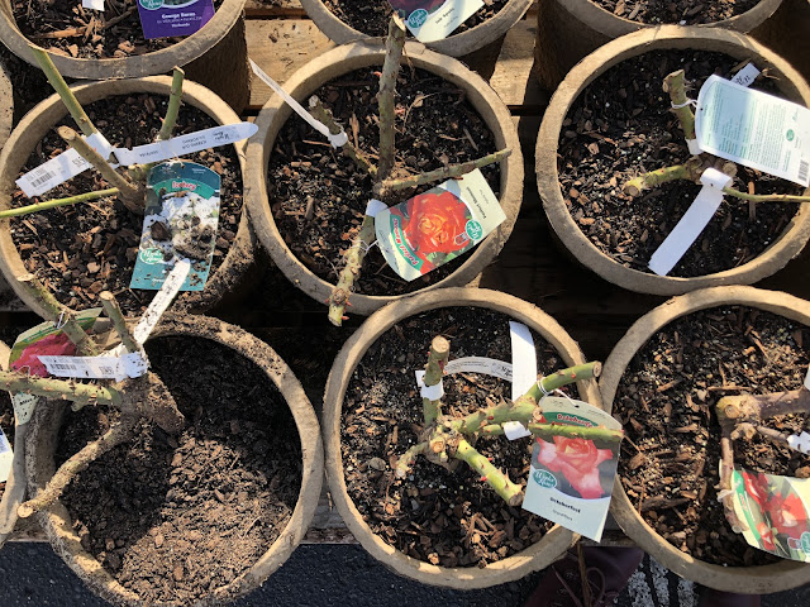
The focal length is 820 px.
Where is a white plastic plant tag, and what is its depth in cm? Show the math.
Location: (573, 469)
Opposite edges: (572, 530), (575, 401)
Span in pixels = √((575 − 572)² + (530 − 401)²) = 129 px
Real span ≈ 10.4 cm
Depth = focal length × real span ÷ span in pixels = 820 × 10.4 ÷ 129 = 66.1 cm
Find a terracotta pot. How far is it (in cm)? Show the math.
Location: (333, 435)
Opposite edges: (439, 291), (444, 584)
Span in pixels = √((444 − 439)² + (584 − 291)²) = 293 px
Real span ≈ 26.1 cm
Depth = focal length × real span ÷ span in pixels = 820 × 26.1 ÷ 293 = 73.0 cm
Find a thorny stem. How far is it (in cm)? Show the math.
Location: (389, 95)
Opposite edges: (382, 180), (395, 15)
Span in pixels = √((395 − 382)² + (180 − 15)²) = 166 px
Real span ≈ 12.2 cm
Depth = focal length × real span ÷ span in pixels = 820 × 12.2 ÷ 166 = 60.3 cm
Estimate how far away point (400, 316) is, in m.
0.745
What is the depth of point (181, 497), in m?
0.749
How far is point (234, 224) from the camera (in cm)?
78.4
